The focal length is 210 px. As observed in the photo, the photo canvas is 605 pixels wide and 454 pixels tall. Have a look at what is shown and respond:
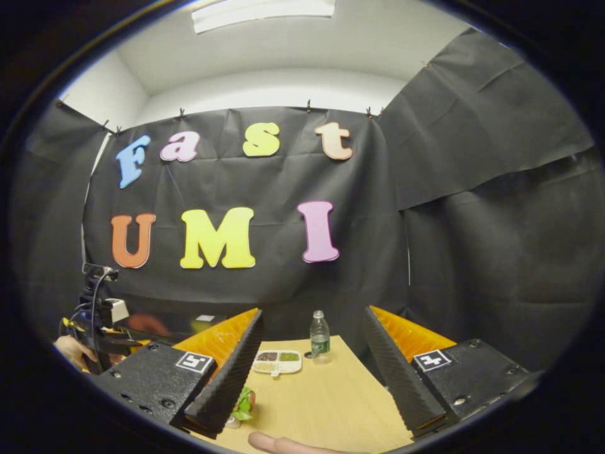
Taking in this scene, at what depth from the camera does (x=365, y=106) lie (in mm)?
1236

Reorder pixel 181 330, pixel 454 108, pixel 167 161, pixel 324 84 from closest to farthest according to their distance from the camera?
1. pixel 454 108
2. pixel 181 330
3. pixel 167 161
4. pixel 324 84

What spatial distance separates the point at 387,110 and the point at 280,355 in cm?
157.6

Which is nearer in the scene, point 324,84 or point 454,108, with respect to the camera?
point 454,108

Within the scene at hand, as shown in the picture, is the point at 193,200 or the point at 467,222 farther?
the point at 193,200

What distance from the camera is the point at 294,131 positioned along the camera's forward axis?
3.490 ft

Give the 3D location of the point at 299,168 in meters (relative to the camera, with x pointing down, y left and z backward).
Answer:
(-0.338, 0.019, -1.000)

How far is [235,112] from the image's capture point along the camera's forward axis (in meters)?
1.024

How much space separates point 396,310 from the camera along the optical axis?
90.3 centimetres

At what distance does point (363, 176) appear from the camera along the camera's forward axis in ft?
3.413

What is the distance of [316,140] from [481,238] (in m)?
0.984

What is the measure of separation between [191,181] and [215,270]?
1.696 ft

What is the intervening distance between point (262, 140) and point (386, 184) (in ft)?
2.415

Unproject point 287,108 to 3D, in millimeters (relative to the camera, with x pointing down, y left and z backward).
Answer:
(-863, 106, -1093)

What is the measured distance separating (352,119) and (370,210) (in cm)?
72.3

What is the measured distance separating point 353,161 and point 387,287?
78.3cm

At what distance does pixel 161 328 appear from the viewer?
0.656 metres

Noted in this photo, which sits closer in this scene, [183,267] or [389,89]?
[183,267]

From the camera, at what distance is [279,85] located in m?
1.254

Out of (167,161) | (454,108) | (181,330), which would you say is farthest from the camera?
(167,161)

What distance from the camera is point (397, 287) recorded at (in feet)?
3.041

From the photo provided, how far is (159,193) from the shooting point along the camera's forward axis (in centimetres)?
83.4

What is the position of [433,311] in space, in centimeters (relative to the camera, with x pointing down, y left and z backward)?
(43.2, -58.9, -69.9)
